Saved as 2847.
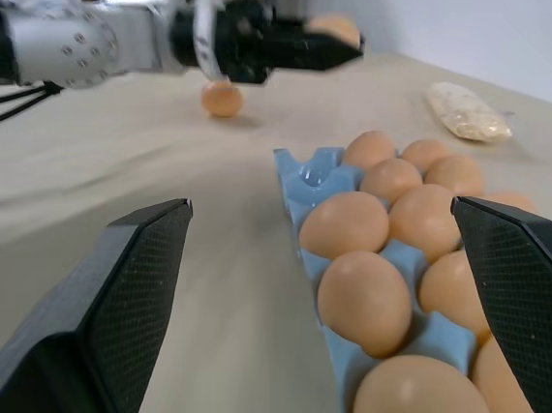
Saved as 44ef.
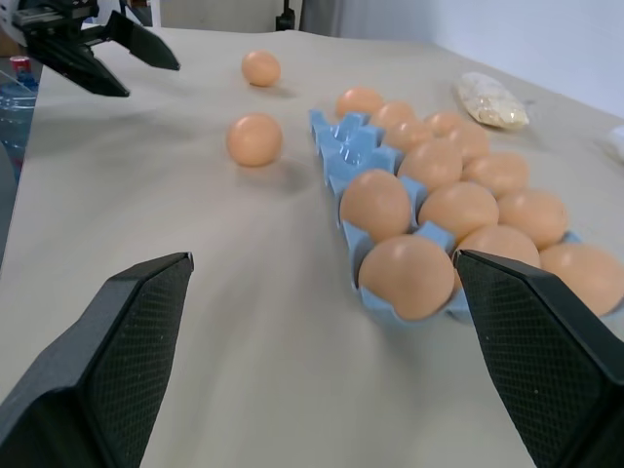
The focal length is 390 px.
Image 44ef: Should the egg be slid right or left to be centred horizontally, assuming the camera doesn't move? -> Left
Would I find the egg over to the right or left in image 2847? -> Right
